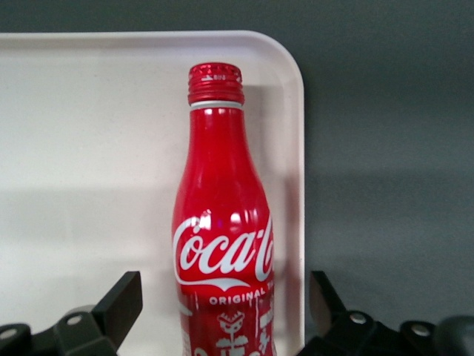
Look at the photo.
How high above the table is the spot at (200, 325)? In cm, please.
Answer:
5.3
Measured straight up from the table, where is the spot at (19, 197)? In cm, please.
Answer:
0.0
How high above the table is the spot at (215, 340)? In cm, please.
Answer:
5.5
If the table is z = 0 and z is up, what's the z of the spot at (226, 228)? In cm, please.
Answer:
5.6
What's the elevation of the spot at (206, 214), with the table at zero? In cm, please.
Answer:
5.4
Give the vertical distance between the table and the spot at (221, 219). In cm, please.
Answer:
5.6
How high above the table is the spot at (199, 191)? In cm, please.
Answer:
5.0
